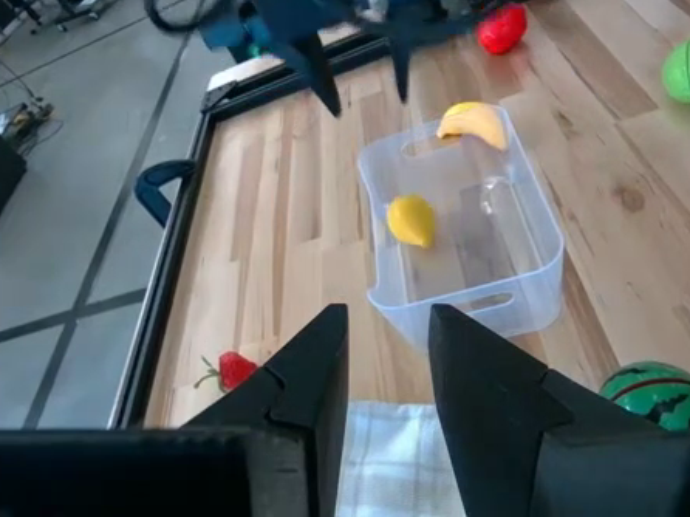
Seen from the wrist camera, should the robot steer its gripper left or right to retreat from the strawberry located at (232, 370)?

right

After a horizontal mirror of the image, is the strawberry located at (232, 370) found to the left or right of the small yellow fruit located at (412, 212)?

right

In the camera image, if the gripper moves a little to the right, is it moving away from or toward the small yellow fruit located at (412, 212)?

toward

